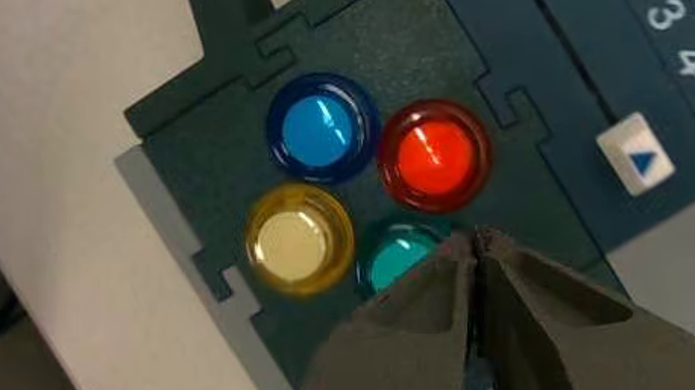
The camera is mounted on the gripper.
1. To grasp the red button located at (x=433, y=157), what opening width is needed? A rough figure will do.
3 centimeters
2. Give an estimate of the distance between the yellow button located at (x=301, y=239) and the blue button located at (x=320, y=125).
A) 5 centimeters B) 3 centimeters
B
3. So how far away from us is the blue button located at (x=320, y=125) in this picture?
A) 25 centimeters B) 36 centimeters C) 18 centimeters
C
